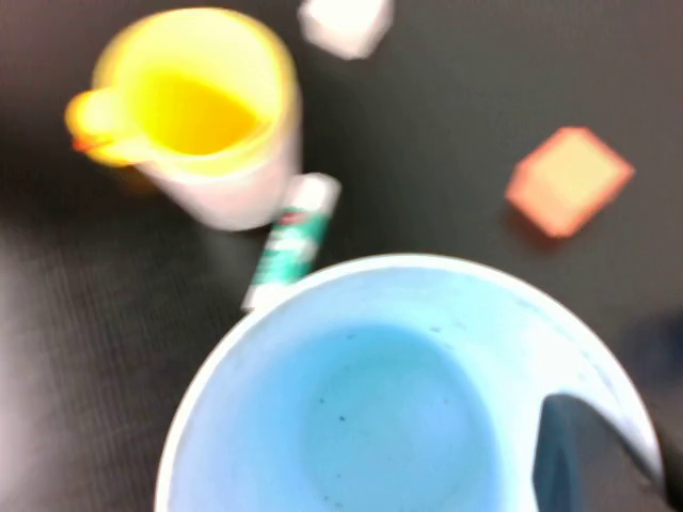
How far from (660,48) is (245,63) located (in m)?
0.28

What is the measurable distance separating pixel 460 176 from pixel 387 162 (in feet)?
0.15

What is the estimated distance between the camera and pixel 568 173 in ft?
1.19

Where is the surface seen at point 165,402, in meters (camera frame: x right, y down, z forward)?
(-0.092, 0.077, 0.355)

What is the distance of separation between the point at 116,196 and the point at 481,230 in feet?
0.73

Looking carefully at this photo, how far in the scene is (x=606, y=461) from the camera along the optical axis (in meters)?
0.09

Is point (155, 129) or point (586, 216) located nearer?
point (155, 129)

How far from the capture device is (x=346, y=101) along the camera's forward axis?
0.42 metres

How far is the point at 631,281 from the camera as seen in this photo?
37.9cm

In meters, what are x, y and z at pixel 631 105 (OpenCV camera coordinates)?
(0.192, -0.102, 0.419)

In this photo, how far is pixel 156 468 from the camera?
34.4cm

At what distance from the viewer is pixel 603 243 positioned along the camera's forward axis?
1.270 ft

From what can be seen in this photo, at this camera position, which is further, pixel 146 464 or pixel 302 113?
pixel 302 113

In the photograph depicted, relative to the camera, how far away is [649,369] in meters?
0.36

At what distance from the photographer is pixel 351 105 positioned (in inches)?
16.58

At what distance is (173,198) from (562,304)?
240 mm

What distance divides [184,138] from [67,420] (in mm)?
166

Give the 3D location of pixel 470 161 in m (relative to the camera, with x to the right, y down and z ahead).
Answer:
(0.086, -0.064, 0.406)

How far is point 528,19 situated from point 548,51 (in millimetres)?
28

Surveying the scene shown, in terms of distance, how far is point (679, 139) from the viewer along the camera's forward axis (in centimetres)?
41.0

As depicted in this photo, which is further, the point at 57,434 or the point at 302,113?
the point at 302,113
